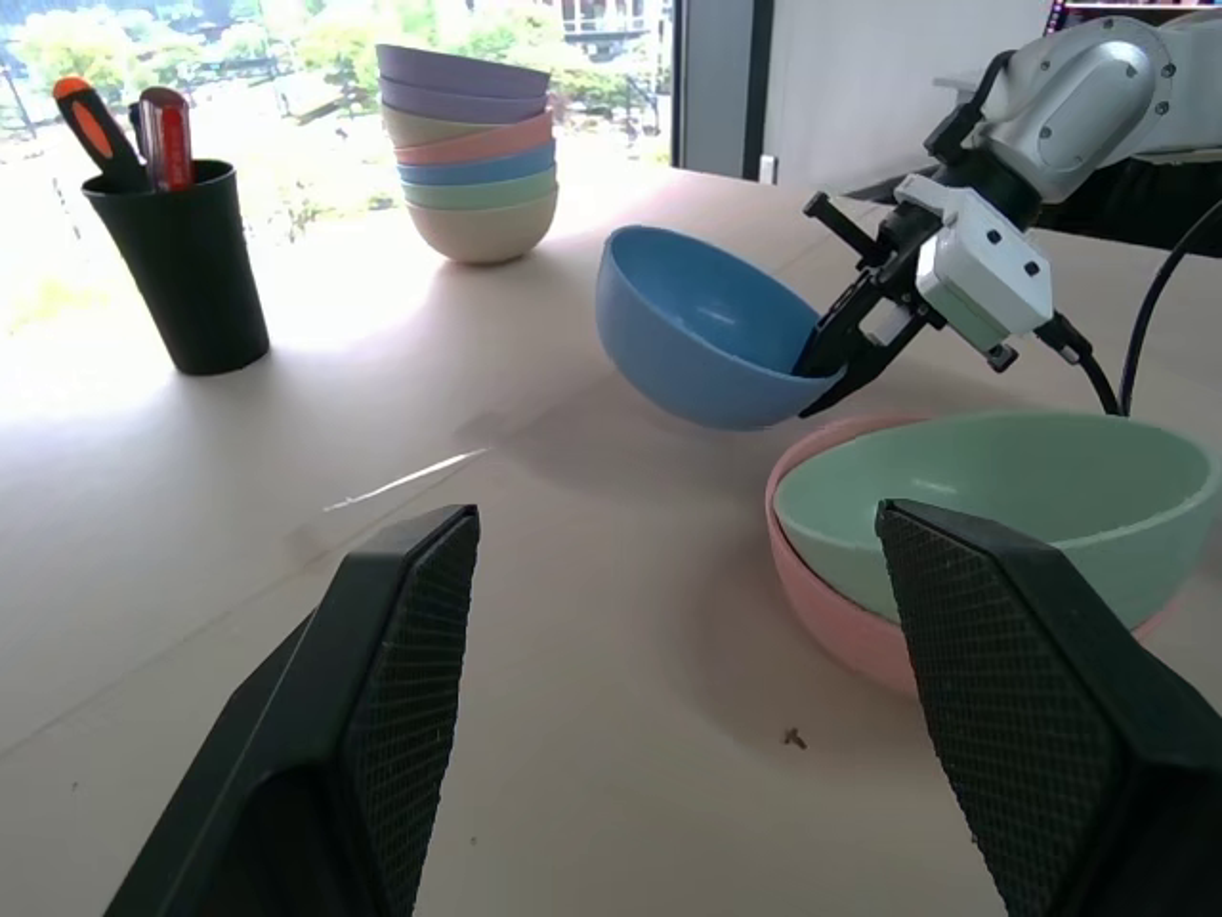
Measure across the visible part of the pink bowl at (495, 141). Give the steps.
True size ≈ 11.4 cm
Edge pixels: (401, 164), (550, 128)
Size in pixels = √((550 - 401)² + (164 - 128)²) = 153 px
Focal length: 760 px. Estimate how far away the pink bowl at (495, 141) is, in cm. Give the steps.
Distance from the camera = focal length · true size / size in pixels = 760 · 11.4 / 153 = 56.6 cm
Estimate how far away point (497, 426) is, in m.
0.415
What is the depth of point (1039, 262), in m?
0.267
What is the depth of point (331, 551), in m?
0.338
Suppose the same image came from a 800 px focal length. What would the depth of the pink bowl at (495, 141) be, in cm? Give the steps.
Distance from the camera = focal length · true size / size in pixels = 800 · 11.4 / 153 = 59.6 cm
